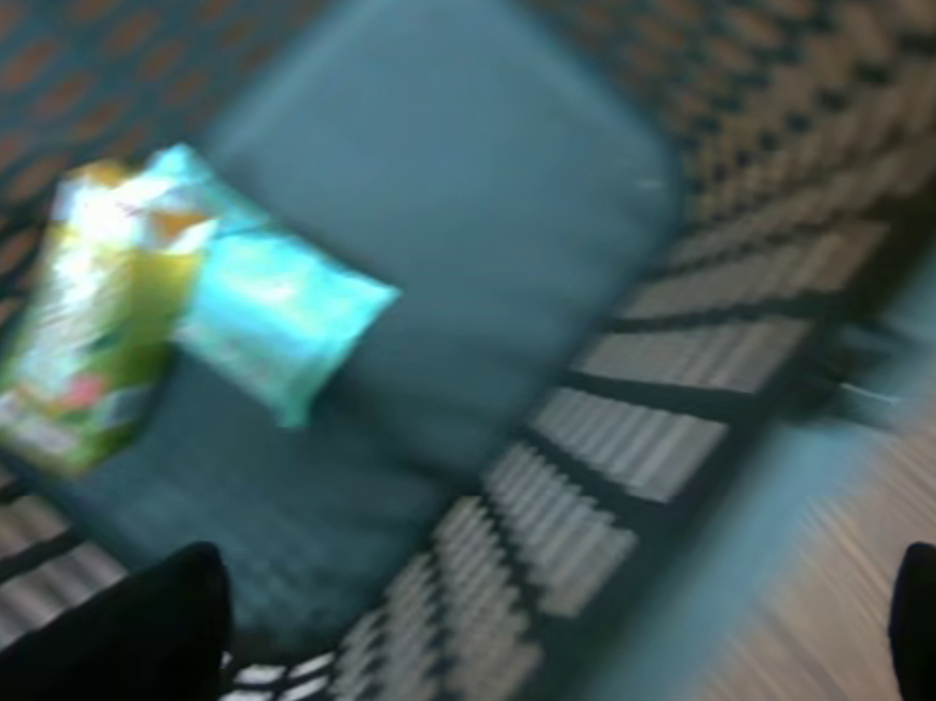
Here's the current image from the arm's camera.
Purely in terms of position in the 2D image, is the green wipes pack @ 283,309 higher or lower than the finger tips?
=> higher
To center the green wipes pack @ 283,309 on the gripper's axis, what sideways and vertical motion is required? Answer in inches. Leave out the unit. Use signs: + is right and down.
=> (-5.3, 2.8)
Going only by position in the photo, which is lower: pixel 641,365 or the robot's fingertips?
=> the robot's fingertips
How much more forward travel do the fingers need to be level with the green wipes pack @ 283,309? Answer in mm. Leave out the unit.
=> 252
